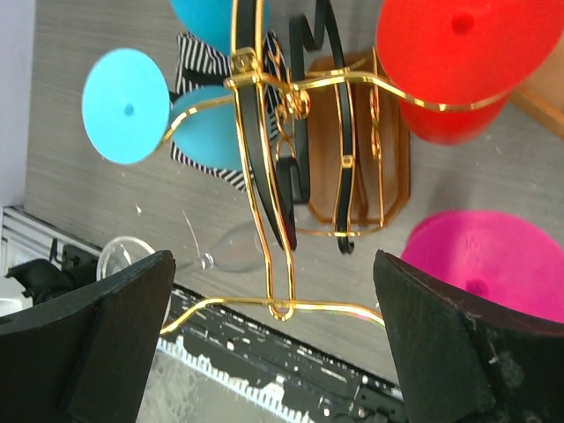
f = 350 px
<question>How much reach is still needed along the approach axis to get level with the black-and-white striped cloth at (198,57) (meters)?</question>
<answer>That'd be 0.417 m.</answer>
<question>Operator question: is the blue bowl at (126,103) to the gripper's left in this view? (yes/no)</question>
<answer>Yes</answer>
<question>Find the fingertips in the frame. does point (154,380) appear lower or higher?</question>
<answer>In the frame, point (154,380) appears lower than the fingertips.</answer>
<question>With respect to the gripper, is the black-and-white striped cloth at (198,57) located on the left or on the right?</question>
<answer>It's left for the black-and-white striped cloth at (198,57).</answer>
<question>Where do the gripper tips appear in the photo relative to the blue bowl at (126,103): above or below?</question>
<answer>In the photo, the gripper tips are below the blue bowl at (126,103).</answer>
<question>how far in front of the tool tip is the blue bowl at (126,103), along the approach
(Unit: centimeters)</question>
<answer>Approximately 12.6 cm.</answer>
